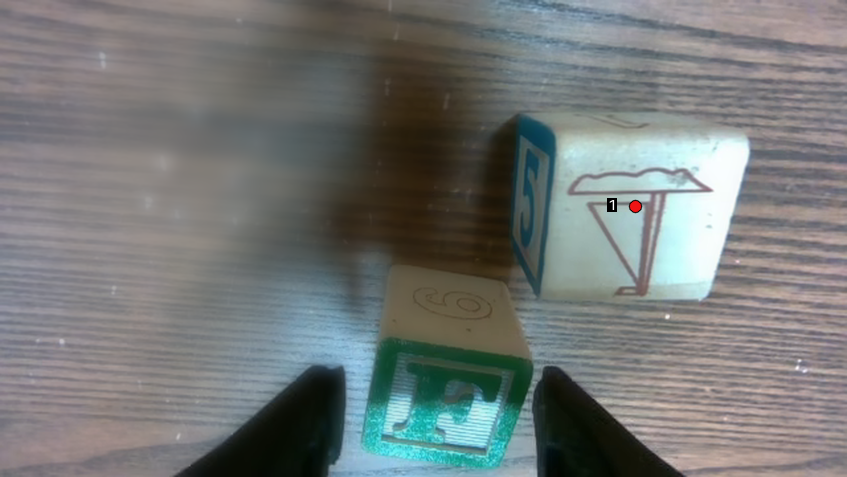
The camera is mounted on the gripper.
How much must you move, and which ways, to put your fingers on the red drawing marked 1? 3.5 centimeters right, 4.7 centimeters up and 0.6 centimeters back
